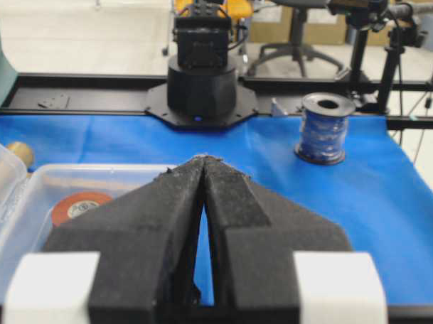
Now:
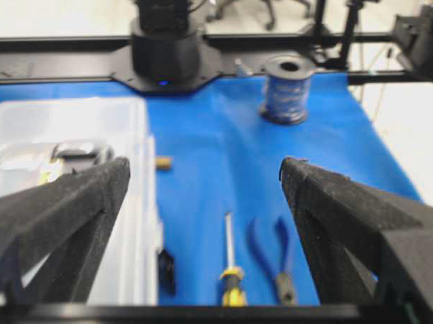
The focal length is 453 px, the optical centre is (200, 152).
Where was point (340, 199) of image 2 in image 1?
on the gripper
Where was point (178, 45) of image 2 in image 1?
[215, 81]
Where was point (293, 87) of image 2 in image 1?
[332, 125]
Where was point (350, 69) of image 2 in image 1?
[389, 114]
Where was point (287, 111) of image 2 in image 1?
[324, 150]
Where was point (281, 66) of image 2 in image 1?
[319, 104]
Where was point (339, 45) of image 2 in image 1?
[377, 91]
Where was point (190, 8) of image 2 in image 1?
[229, 46]
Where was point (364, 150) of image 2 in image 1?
[407, 192]
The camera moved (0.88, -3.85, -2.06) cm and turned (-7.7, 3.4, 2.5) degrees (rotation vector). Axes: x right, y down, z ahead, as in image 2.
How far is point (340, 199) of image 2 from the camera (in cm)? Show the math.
In image 1: it moves with the camera, so can't triangulate
Depth ≈ 11.2 cm
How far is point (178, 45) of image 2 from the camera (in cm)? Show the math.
In image 1: (215, 81)
Lens distortion: small
Corrected for the turn = (215, 81) rotated by (7.7, -3.4, -2.5) degrees = (184, 17)
Disparity in y = 17 - 45 = -28 px
Pixels from centre = 17 - 152 = -135 px
Depth = (focal length × move down - pixels from centre × move ahead) / disparity = (453 × (-3.85) - (-135) × (-2.06)) / (-28) = (-1744.05 - 278.1) / (-28) = -2022.15 / (-28) = 72.2 cm
